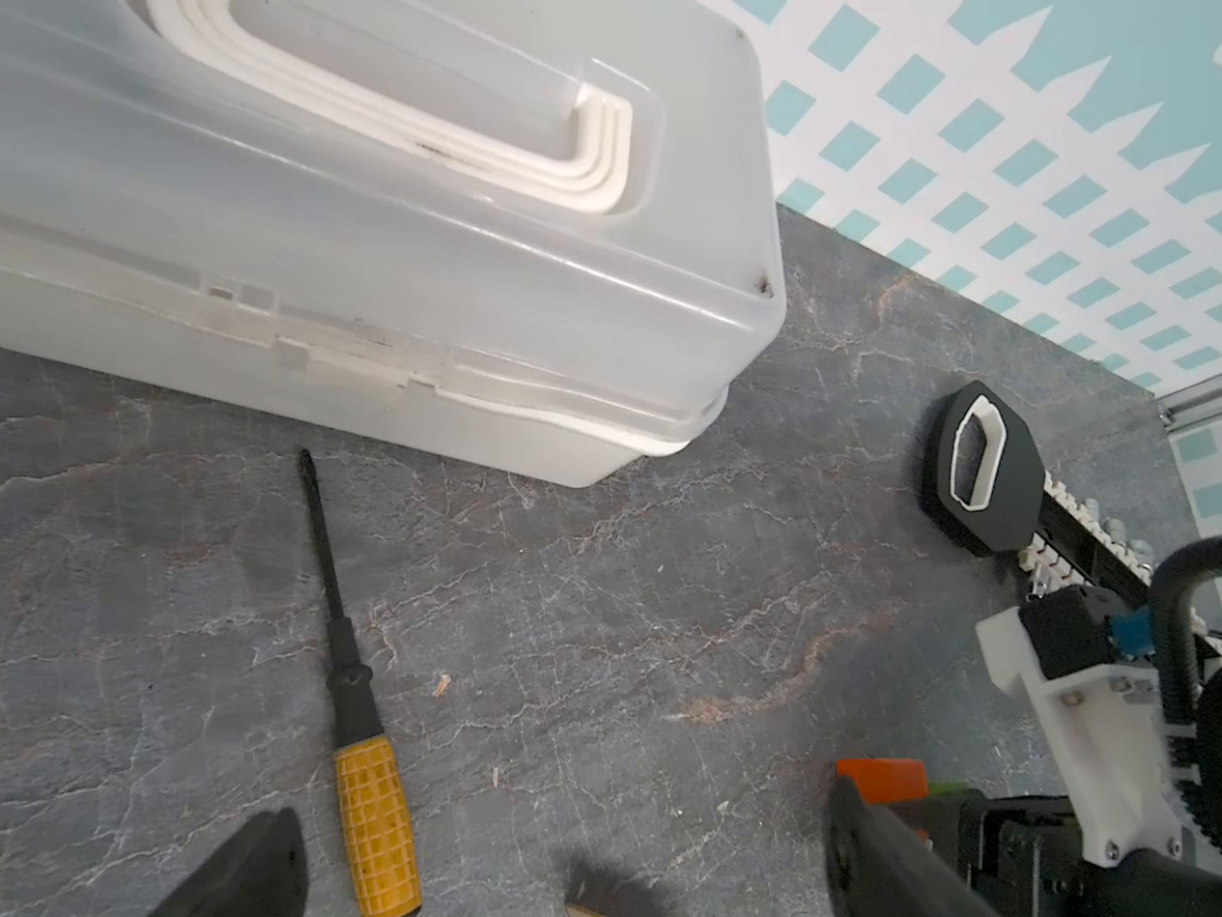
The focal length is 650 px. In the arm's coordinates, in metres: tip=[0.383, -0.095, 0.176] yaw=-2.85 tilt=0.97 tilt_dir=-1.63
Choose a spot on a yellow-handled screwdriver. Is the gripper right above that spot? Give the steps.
Yellow-handled screwdriver: at (374, 829)
Going straight down, the gripper lands at: (366, 824)
Error right in the picture ~ 0.003 m
Error up in the picture ~ -0.002 m
Picture right, in the arm's axes = (cos(yaw), sin(yaw)) = (cos(-2.85), sin(-2.85)) = (-0.958, -0.287)
Picture up, in the arm's axes = (-sin(yaw), cos(yaw)) = (0.287, -0.958)
Move = error right * picture right + error up * picture up = 0.003 * (-0.958, -0.287) + (-0.002) * (0.287, -0.958) = (-0.003, 0.001) m
Goal = tip + move = (0.383, -0.095) + (-0.003, 0.001) = (0.380, -0.094) m
Distance to move = sqrt((-0.003)**2 + 0.001**2) = 0.003 m
Lined up (within 0.02 m)? 0.003 < 0.02, so yes
